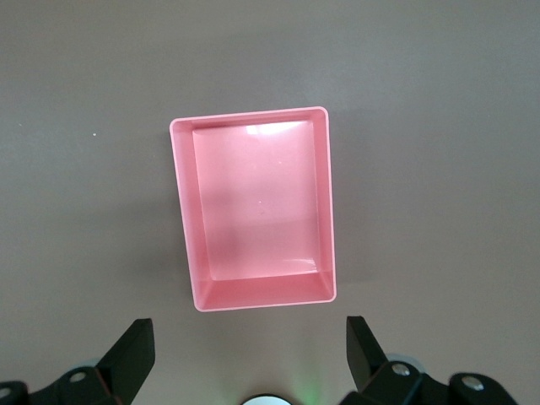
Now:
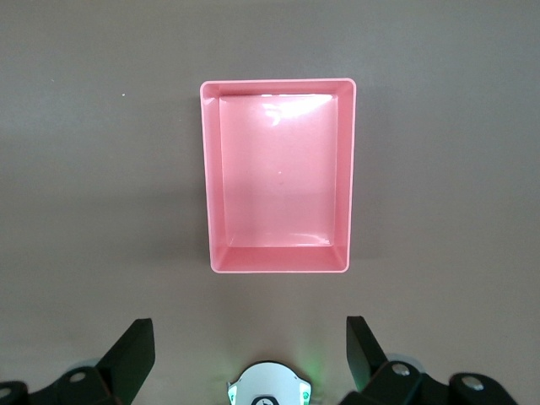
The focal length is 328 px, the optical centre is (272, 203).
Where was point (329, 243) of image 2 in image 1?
[315, 269]
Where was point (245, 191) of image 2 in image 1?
[226, 222]
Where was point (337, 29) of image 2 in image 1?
[306, 56]
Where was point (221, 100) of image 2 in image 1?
[194, 134]
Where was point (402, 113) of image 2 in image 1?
[378, 134]
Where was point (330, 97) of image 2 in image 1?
[305, 123]
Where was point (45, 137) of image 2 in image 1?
[16, 183]
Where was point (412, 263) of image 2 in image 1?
[401, 283]
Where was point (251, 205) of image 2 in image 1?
[234, 237]
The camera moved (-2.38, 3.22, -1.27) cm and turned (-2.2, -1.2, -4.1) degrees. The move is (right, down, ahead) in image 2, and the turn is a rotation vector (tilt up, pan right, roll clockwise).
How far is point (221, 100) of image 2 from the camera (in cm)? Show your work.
Match in image 1: (194, 134)
Lens distortion: small
With the camera's turn undone = (194, 134) rotated by (2.2, 1.2, 4.1) degrees = (206, 116)
Shift in y = 116 - 100 = 16 px
Pixels from centre = 116 - 203 = -87 px
Depth = (focal length · move down - pixels from centre · move ahead) / shift = (328 · 3.22 - (-87) · (-1.27)) / 16 = (1056.16 - 110.49) / 16 = 945.67 / 16 = 59.1 cm
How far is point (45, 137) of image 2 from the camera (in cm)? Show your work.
Match in image 1: (16, 183)
Lens distortion: small
With the camera's turn undone = (16, 183) rotated by (2.2, 1.2, 4.1) degrees = (28, 153)
Shift in x = 28 - 45 = -17 px
Pixels from centre = 28 - 272 = -244 px
Depth = (focal length · move right - pixels from centre · move ahead) / shift = (328 · (-2.38) - (-244) · (-1.27)) / (-17) = (-780.64 - 309.88) / (-17) = -1090.52 / (-17) = 64.1 cm
